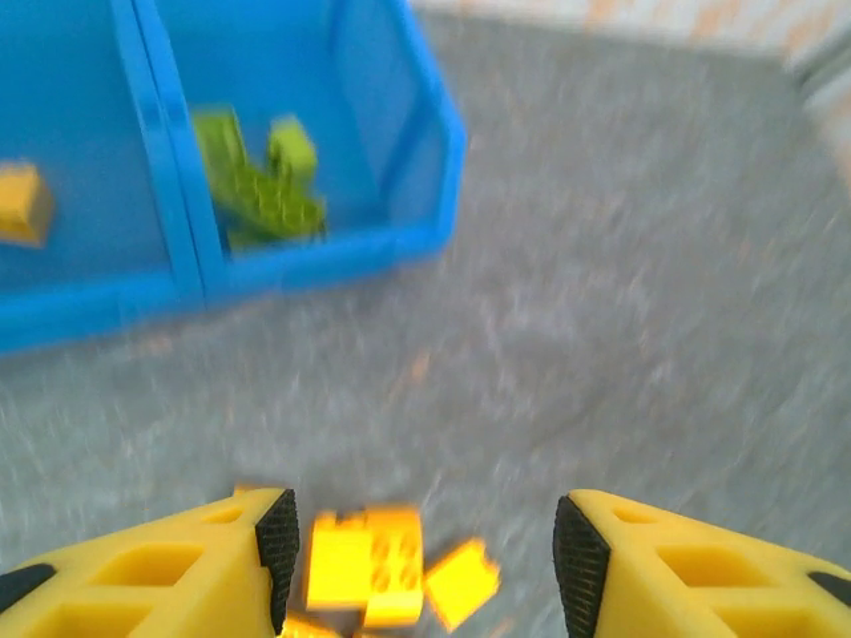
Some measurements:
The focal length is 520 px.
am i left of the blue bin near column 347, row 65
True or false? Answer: False
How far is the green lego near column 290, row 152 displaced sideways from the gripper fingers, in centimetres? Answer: 9.0 cm to the left
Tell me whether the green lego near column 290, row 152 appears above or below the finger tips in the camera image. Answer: Above
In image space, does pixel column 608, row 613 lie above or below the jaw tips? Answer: Below
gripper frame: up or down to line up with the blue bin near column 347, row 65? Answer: Up
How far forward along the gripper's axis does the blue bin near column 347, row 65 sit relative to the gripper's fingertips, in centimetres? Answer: Approx. 37.2 cm
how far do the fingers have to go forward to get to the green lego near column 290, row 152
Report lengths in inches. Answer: Approx. 11.2 in
